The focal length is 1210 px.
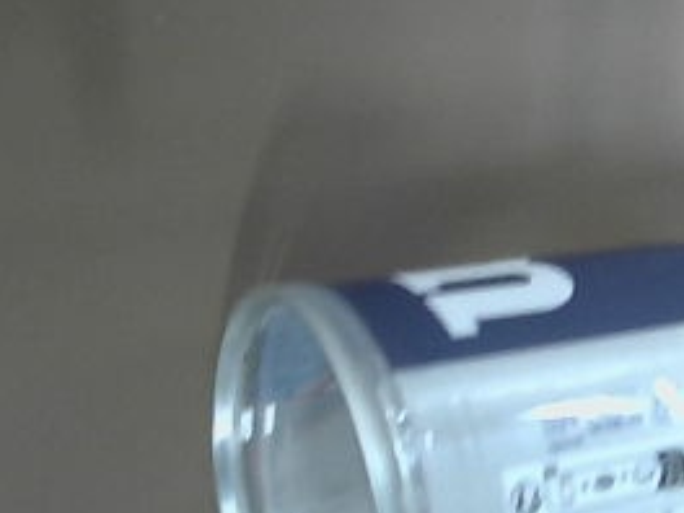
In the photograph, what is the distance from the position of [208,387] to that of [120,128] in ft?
0.186

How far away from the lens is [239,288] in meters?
0.242

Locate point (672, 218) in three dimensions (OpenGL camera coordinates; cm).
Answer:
(7.8, 0.9, -28.5)

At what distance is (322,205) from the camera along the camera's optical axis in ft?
0.802

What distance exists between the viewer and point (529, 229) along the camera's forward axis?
268 mm

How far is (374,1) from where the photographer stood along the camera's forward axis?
23.6 cm

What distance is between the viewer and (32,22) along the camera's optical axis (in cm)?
21.0

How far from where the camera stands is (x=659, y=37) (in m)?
0.267

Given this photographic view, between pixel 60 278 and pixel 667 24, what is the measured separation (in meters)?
0.141

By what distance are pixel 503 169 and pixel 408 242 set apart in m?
0.026

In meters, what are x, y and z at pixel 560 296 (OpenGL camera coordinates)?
(0.039, -0.007, -0.217)

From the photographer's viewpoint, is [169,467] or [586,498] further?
[169,467]

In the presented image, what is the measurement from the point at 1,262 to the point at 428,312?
0.078m

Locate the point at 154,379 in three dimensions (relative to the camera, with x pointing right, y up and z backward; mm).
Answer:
(-37, -24, -240)

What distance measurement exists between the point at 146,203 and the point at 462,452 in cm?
7.8

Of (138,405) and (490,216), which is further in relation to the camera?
(490,216)

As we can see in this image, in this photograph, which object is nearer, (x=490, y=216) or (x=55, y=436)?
(x=55, y=436)

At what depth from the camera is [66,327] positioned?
229mm

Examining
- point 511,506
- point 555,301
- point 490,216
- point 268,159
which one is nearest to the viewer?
point 511,506

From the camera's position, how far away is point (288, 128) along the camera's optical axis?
0.774ft

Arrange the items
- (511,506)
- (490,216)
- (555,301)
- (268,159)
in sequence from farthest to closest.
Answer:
(490,216) > (268,159) > (555,301) > (511,506)

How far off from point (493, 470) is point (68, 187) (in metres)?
0.091

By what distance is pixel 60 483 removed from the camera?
0.238m
